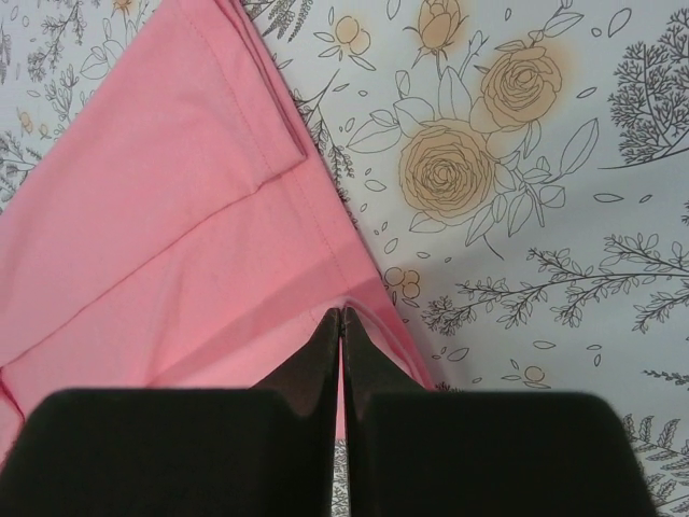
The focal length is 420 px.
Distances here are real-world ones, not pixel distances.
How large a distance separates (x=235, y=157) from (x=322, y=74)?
6.1cm

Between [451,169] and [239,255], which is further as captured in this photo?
[239,255]

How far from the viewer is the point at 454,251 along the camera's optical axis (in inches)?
7.01

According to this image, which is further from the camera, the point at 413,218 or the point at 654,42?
the point at 413,218

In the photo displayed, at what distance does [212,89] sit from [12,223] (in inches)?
8.48

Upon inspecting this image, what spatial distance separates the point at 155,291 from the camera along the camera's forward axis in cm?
26.6

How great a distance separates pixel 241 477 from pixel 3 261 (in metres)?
0.399

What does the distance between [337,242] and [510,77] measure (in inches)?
3.87

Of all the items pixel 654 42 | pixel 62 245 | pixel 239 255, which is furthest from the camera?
pixel 62 245

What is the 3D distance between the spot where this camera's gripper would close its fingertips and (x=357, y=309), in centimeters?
5.3

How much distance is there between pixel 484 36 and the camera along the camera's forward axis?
0.153 meters

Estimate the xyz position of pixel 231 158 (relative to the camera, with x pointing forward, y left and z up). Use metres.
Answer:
(0.213, 0.057, 0.053)

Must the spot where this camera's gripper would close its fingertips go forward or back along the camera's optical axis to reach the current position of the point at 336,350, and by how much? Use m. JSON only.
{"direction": "back", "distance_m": 0.044}

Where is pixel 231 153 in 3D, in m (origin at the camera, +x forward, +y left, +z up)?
(0.212, 0.057, 0.055)

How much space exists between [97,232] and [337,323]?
0.220m

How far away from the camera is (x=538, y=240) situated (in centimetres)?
16.3

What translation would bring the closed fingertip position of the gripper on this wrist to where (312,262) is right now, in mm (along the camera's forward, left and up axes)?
(59, 14, 20)

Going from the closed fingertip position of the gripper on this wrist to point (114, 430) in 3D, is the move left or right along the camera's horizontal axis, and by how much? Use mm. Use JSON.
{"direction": "left", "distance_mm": 16}

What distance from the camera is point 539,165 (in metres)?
0.156

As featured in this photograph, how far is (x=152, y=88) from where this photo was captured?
222 mm

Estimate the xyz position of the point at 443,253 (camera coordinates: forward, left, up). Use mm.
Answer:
(181, -42, 4)

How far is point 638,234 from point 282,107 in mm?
154

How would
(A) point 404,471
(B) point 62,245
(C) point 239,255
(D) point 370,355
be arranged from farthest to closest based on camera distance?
1. (B) point 62,245
2. (C) point 239,255
3. (D) point 370,355
4. (A) point 404,471

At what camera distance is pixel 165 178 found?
234 millimetres

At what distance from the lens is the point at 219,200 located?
0.224m

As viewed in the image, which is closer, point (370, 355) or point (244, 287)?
point (370, 355)

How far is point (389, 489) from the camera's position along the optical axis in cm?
3.1
